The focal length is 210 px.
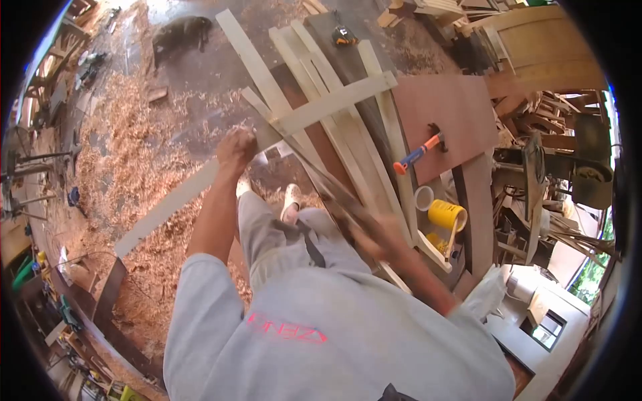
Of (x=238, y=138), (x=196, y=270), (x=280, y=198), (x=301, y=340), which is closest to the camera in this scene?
(x=301, y=340)

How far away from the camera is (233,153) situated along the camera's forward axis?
438 mm

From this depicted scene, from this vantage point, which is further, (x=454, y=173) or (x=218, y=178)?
(x=454, y=173)

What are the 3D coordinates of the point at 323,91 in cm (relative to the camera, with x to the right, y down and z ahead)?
(2.8, -31.3, 50.8)

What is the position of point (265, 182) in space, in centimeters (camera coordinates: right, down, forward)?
(-33.0, -15.2, 141.1)

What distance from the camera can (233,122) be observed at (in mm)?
1253

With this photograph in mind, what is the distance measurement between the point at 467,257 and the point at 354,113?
3.253ft

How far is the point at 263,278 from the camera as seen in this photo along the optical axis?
0.471 meters

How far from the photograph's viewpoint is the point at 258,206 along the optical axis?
67.3 cm

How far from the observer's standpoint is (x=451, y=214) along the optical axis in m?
0.592

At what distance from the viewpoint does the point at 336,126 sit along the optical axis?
54.5 centimetres

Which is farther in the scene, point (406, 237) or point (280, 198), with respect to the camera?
point (280, 198)

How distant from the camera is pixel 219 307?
8.63 inches

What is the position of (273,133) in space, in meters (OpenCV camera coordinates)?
(-0.099, -0.179, 0.491)

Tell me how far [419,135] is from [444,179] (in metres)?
0.564

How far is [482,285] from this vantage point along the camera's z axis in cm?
88.8

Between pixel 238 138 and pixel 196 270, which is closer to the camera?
pixel 196 270

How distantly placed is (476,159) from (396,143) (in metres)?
0.561

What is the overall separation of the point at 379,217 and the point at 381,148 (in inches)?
8.69

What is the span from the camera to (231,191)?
0.406 meters

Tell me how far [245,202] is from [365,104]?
0.535m

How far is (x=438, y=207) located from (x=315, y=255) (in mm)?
489

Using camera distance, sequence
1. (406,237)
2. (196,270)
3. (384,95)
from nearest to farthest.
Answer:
(196,270) → (384,95) → (406,237)
